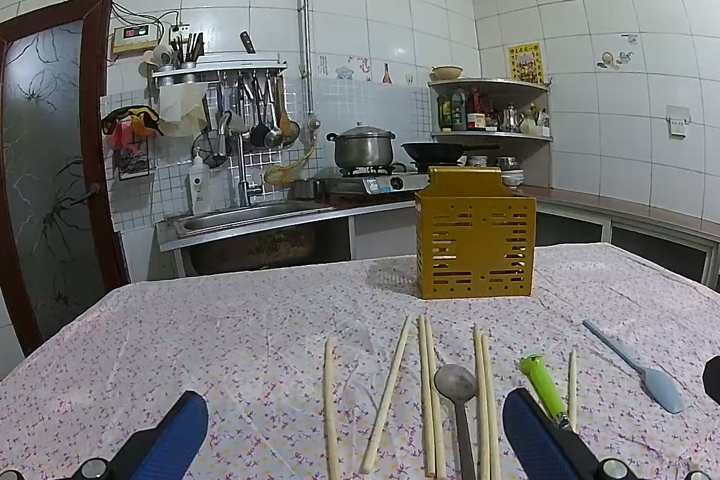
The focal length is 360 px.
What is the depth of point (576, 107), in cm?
158.2
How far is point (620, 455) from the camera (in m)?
0.173
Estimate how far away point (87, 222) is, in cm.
119.6
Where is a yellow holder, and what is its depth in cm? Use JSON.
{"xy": [474, 226], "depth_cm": 41.8}
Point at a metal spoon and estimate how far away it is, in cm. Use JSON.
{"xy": [455, 383], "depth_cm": 26.6}
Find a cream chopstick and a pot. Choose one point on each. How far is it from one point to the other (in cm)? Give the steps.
Cream chopstick: at (368, 465), depth: about 20.6 cm
Pot: at (364, 144), depth: about 134.7 cm
Gap in the image plane: about 70.0 cm
Depth gap = 134.7 - 20.6 = 114.1 cm
Straight-line distance = sqrt(gap in the image plane^2 + depth gap^2) = sqrt(70.0^2 + 114.1^2) = 133.9 cm
